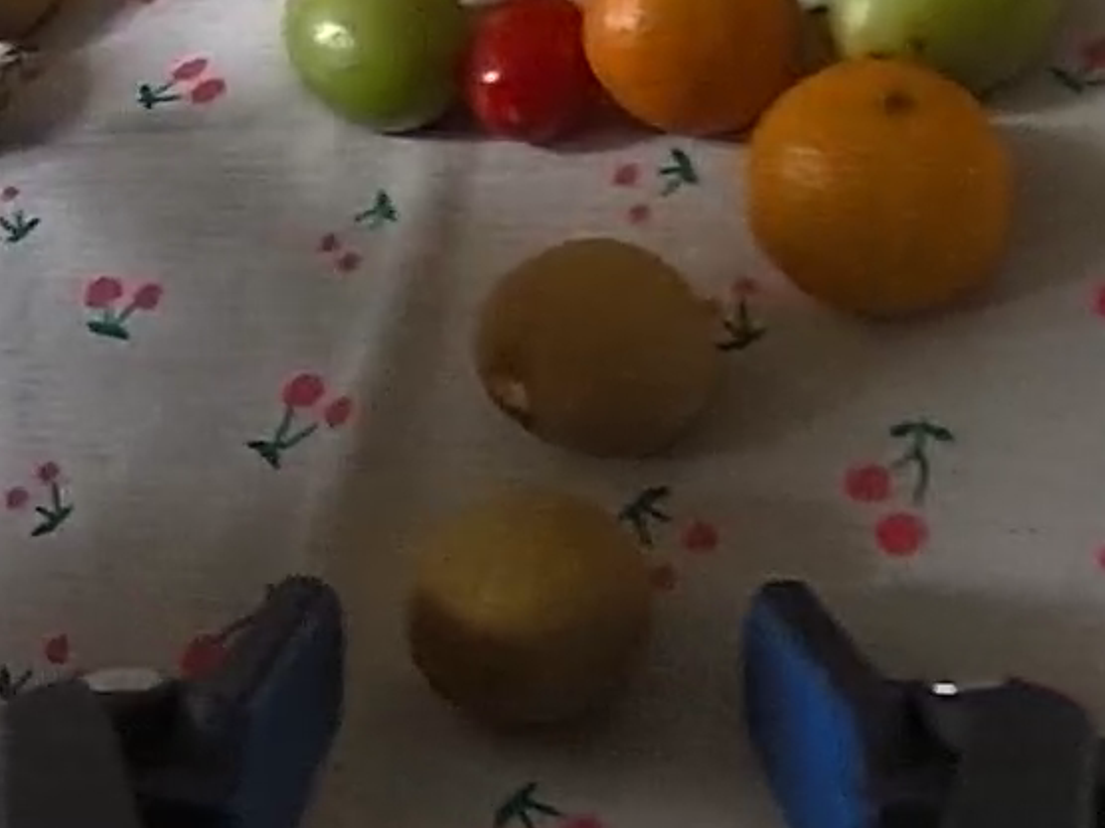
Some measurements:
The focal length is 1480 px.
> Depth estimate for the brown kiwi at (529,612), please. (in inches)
~6.1 in
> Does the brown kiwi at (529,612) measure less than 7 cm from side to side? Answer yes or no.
yes
